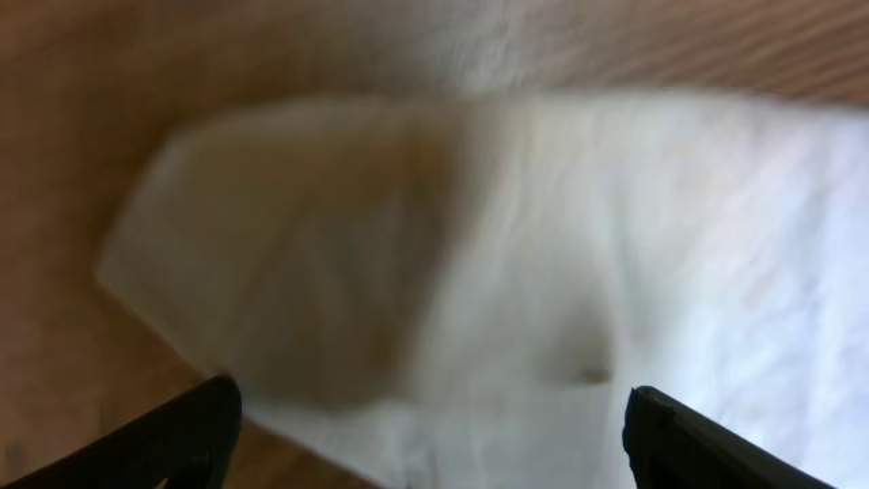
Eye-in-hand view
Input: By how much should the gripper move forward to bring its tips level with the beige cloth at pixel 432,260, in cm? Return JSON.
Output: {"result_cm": 3.5}
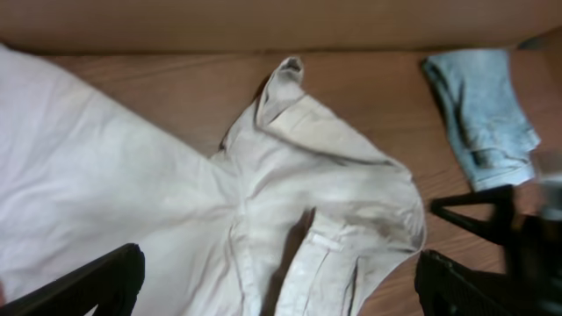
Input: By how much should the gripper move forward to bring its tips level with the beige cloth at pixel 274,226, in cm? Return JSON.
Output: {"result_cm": 23.9}
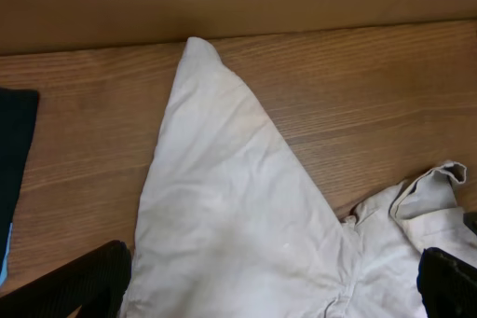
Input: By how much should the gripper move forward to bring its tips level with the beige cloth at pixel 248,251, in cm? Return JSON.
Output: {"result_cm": 21.2}
